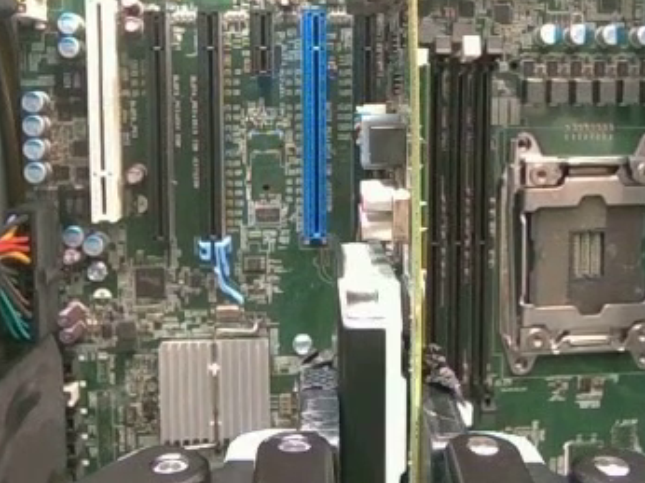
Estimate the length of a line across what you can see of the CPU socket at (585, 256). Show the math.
True size ≈ 8.3 cm
Edge pixels: (584, 158), (587, 352)
Size in the image = √((587 − 584)² + (352 − 158)²) = 194 px
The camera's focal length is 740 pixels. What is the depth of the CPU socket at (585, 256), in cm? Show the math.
Depth = focal length × true size / size in the image = 740 × 8.3 / 194 = 31.7 cm
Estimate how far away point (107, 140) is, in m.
0.282
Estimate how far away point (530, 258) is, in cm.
30.8
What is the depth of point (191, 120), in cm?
29.4
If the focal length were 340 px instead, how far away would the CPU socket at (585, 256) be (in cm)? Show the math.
Depth = focal length × true size / size in the image = 340 × 8.3 / 194 = 14.5 cm
